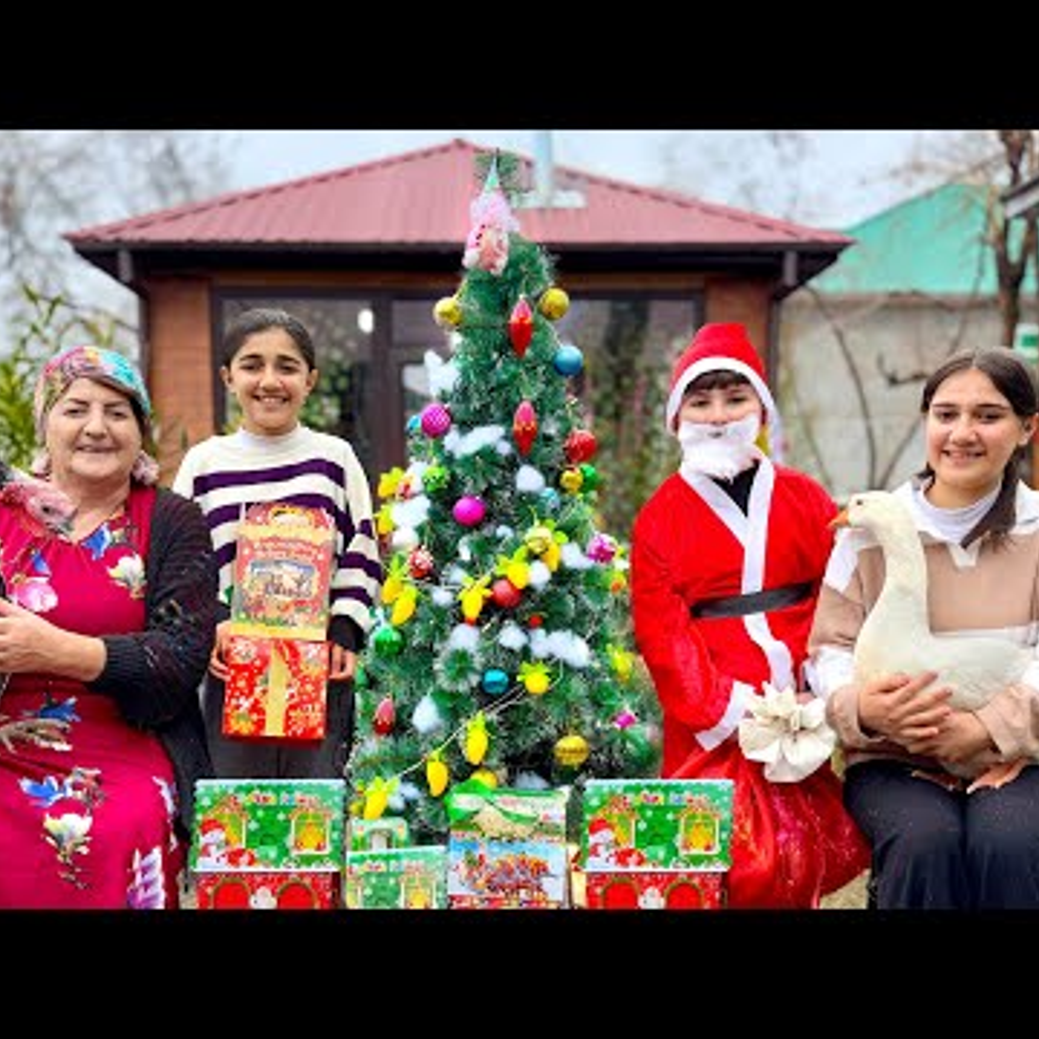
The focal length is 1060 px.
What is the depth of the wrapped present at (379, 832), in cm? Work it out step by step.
Endpoints: (346, 836), (410, 834)
Actual size ~ 15.0 cm
Size in the image = sqrt((410 - 346)**2 + (836 - 834)**2) = 64 px
Depth = focal length * actual size / size in the image = 1060 * 15.0 / 64 = 248.4 cm
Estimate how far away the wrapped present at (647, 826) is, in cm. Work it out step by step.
Endpoints: (580, 825), (732, 826)
Actual size ~ 33.9 cm
Size in the image = sqrt((732 - 580)**2 + (826 - 825)**2) = 152 px
Depth = focal length * actual size / size in the image = 1060 * 33.9 / 152 = 236.4 cm
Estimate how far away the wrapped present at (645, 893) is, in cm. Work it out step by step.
Endpoints: (583, 890), (724, 890)
Actual size ~ 31.5 cm
Size in the image = 724 - 583 = 141 px
Depth = focal length * actual size / size in the image = 1060 * 31.5 / 141 = 236.8 cm
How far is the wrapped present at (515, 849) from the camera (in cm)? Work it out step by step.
Endpoints: (446, 849), (568, 849)
Actual size ~ 27.8 cm
Size in the image = 568 - 446 = 122 px
Depth = focal length * actual size / size in the image = 1060 * 27.8 / 122 = 241.5 cm
